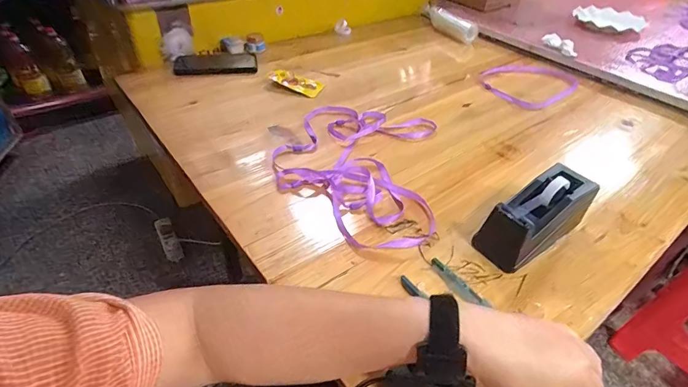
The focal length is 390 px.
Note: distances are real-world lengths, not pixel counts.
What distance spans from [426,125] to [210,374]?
50.9cm

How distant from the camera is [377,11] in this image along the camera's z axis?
1.19 meters

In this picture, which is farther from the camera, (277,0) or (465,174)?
(277,0)

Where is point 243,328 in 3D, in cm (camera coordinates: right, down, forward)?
(-8.0, 10.8, 31.3)

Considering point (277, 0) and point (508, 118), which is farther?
point (277, 0)

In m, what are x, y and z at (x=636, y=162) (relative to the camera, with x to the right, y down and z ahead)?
(0.479, -0.051, 0.642)

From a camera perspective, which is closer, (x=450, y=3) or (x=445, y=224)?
(x=445, y=224)

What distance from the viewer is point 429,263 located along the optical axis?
44.7 centimetres

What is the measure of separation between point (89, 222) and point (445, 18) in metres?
1.54

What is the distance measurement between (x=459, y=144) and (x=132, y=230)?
1386mm

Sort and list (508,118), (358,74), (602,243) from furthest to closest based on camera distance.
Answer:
1. (358,74)
2. (508,118)
3. (602,243)

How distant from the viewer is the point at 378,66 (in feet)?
2.80

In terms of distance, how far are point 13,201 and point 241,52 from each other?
1423 millimetres

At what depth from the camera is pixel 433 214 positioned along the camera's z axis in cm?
51.1

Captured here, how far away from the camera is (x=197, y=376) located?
322 millimetres

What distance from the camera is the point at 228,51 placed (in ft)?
2.94

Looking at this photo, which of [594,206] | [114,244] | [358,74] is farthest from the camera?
[114,244]

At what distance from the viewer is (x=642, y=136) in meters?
0.71

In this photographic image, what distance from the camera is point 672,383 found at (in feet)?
3.65

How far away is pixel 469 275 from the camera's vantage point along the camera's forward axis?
0.44 m

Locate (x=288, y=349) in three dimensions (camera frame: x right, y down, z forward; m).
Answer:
(-0.044, 0.123, 0.308)

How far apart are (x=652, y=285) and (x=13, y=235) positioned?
7.854ft

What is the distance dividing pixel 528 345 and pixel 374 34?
3.081 feet
